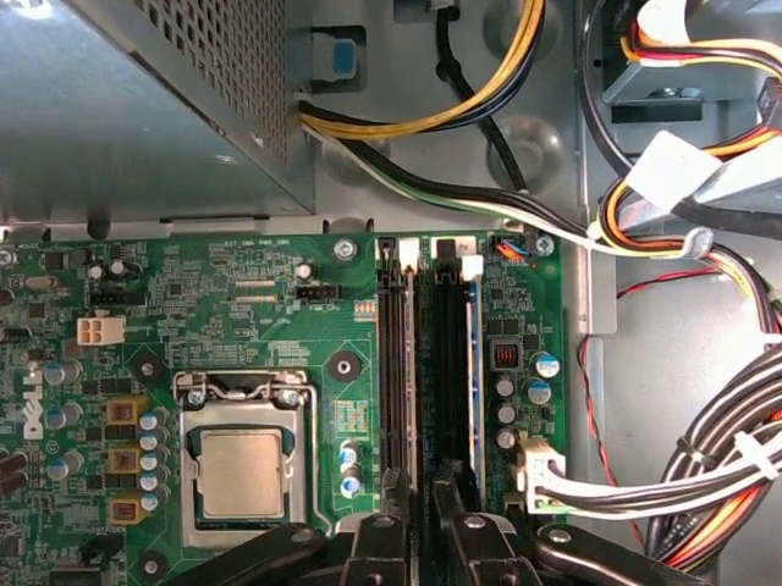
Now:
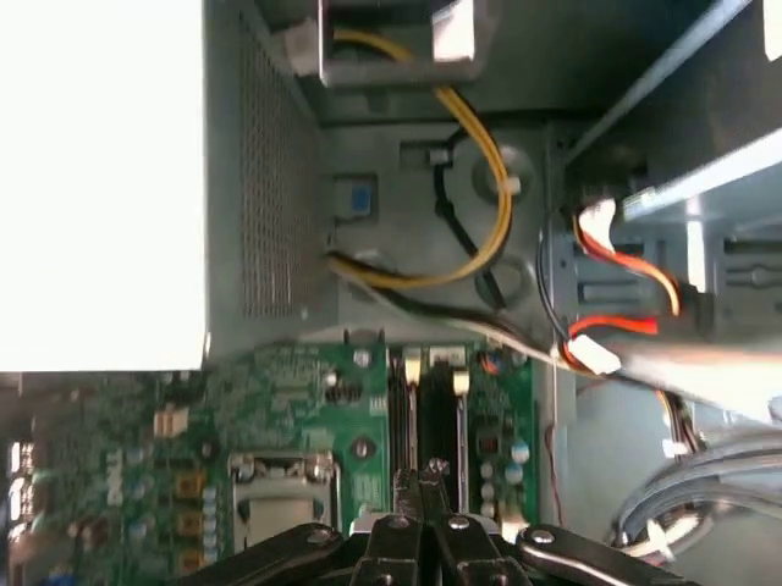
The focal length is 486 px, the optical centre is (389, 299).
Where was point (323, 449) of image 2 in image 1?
[294, 367]
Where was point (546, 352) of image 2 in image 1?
[581, 233]
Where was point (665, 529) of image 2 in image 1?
[762, 439]
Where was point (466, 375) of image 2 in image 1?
[478, 259]
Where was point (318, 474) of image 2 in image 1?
[288, 398]
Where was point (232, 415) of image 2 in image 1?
[181, 325]
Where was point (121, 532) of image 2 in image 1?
[41, 474]
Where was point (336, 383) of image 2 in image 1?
[311, 281]
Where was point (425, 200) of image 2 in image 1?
[425, 59]
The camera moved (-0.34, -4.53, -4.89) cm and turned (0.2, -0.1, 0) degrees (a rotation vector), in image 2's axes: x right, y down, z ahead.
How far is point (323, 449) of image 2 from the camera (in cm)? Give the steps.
In image 1: (294, 367)
Lens distortion: small
Without the rotation = (294, 367) rotated by (-0.2, 0.1, 0) degrees = (295, 369)
Shift in y = 369 - 449 = -80 px
Pixels from centre = 369 - 299 = 70 px
Depth = (focal length * move down - pixels from centre * move ahead) / shift = (486 * (-4.53) - 70 * (-4.89)) / (-80) = (-2201.58 - (-342.3)) / (-80) = -1859.28 / (-80) = 23.2 cm
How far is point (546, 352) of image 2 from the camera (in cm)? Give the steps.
In image 1: (581, 233)
Lens distortion: small
Without the rotation = (581, 233) rotated by (-0.2, 0.1, 0) degrees = (582, 235)
Shift in y = 235 - 352 = -117 px
Pixels from centre = 235 - 299 = -64 px
Depth = (focal length * move down - pixels from centre * move ahead) / shift = (486 * (-4.53) - (-64) * (-4.89)) / (-117) = (-2201.58 - 312.96) / (-117) = -2514.54 / (-117) = 21.5 cm
